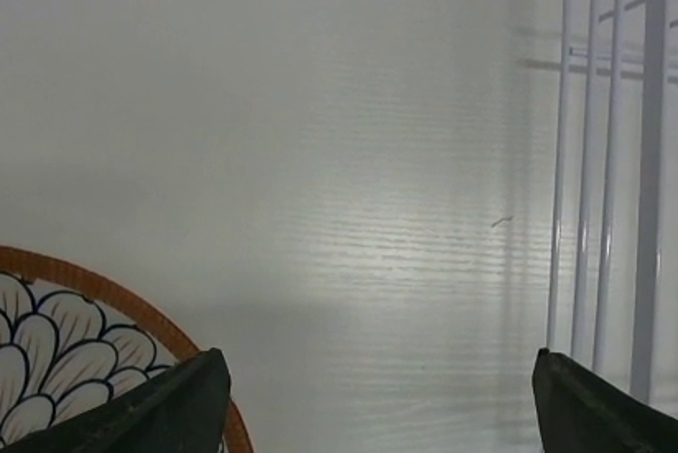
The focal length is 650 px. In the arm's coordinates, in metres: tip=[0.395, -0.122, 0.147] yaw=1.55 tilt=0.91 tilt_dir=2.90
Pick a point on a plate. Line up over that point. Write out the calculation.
Plate: pixel (2, 341)
Going straight down, the gripper lands at: (305, 330)
Gap right in the image ≈ -0.116 m
Gap up in the image ≈ 0.000 m
Image right, in the arm's axes = (cos(yaw), sin(yaw)) = (cos(1.55), sin(1.55)) = (0.021, 1.000)
Image up, in the arm's axes = (-sin(yaw), cos(yaw)) = (-1.000, 0.021)
Move = gap right × image right + gap up × image up = -0.116 × (0.021, 1.000) + 0.000 × (-1.000, 0.021) = (-0.002, -0.116) m
Target = tip + move = (0.395, -0.122) + (-0.002, -0.116) = (0.393, -0.238) m
Length of the move = √((-0.002)² + (-0.116)²) = 0.116 m
Lined up already (within 0.02 m)? 0.116 ≥ 0.02, so no
